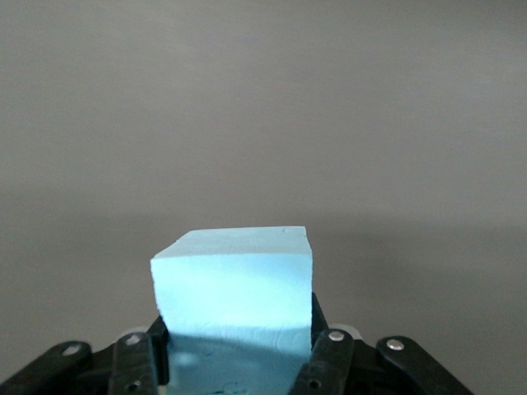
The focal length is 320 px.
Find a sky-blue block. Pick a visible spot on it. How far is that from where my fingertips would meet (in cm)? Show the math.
Where the fingertips would meet: at (246, 321), depth ~ 16.4 cm
Sky-blue block: at (233, 287), depth ~ 12.1 cm
Forward = object depth - fingertip depth = 12.1 - 16.4 = -4.3 cm
Right of the fingertips ~ -0.2 cm
Down from the fingertips ~ -2.9 cm
Total distance = sqrt(forward**2 + right**2 + down**2) = sqrt((-4.3)**2 + (-0.2)**2 + (-2.9)**2) = 5.2 cm
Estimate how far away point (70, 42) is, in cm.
37.3
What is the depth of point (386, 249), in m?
0.416
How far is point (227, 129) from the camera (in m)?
0.389
